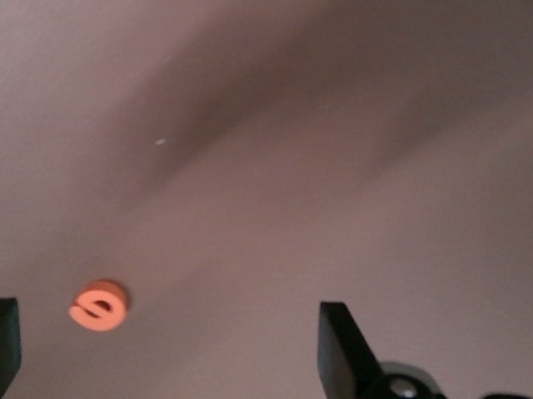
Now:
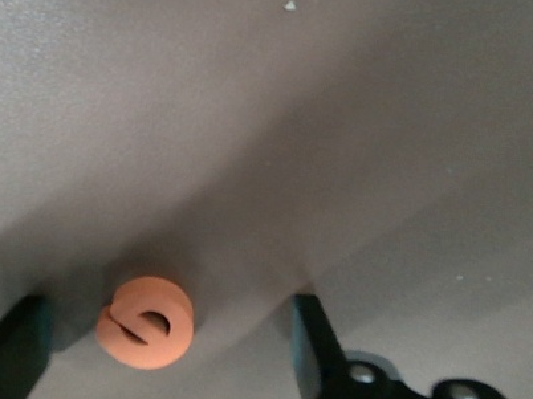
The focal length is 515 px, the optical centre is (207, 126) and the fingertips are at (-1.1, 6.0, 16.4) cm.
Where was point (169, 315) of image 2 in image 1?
[111, 302]
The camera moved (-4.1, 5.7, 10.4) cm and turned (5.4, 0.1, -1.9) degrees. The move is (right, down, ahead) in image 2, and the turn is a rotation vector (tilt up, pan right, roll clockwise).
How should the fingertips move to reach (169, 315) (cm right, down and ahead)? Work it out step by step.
Match in image 1: (111, 302)
Lens distortion: small
Corrected for the turn = (111, 302) rotated by (-5.4, -0.1, 1.9) degrees = (100, 355)
Shift in x = 100 − 169 = -69 px
Pixels from centre = 100 − 207 = -107 px
Depth = (focal length × move right − pixels from centre × move ahead) ÷ shift = (515 × (-4.1) − (-107) × 10.4) ÷ (-69) = (-2111.5 − (-1112.8)) ÷ (-69) = -998.7 ÷ (-69) = 14.5 cm
Right of the camera = (x − centre x) × depth ÷ focal length = (169 − 207) × 14.5 ÷ 515 = -1.1 cm
Down from the camera = (y − centre y) × depth ÷ focal length = (315 − 126) × 14.5 ÷ 515 = 5.3 cm
From the fingertips = (right, down, depth) − fingertips = (-1.1, 5.3, 14.5) − (-1.1, 6.0, 16.4) = (0.0, -0.7, -1.9) cm
Between the fingers? yes
